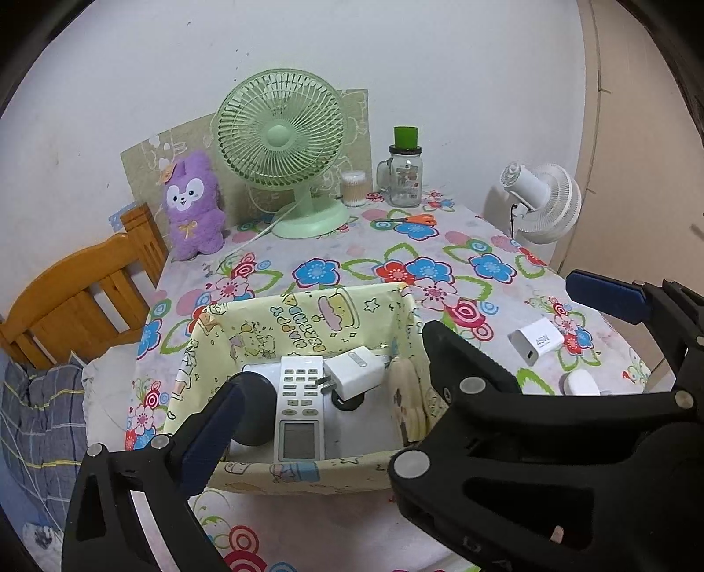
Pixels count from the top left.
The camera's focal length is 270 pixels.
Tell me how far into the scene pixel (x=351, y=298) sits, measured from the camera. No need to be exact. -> 24 centimeters
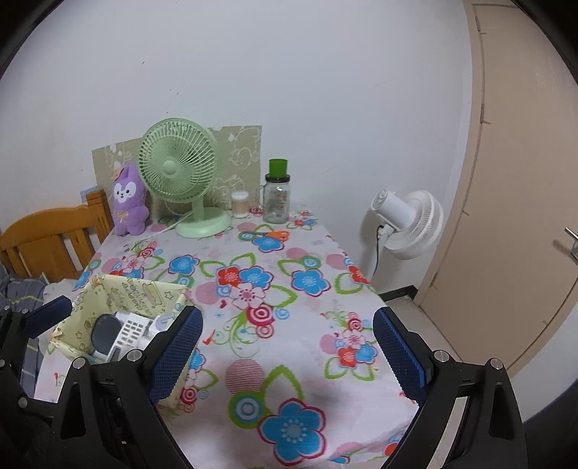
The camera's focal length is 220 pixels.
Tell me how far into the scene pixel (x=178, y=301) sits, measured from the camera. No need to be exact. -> 26 centimeters
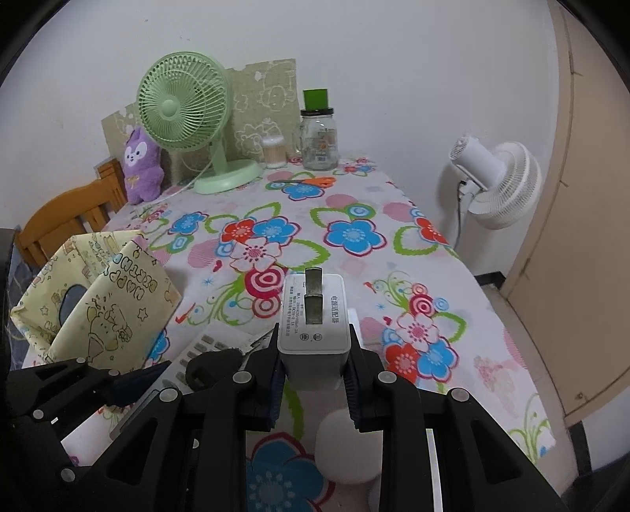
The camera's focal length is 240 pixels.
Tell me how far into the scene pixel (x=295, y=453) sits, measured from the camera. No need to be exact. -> 13 centimeters
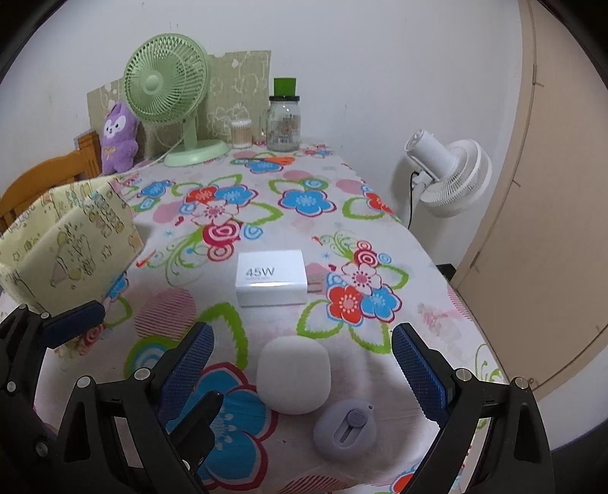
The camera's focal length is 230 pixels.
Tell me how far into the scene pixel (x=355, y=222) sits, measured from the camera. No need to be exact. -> 29 centimeters
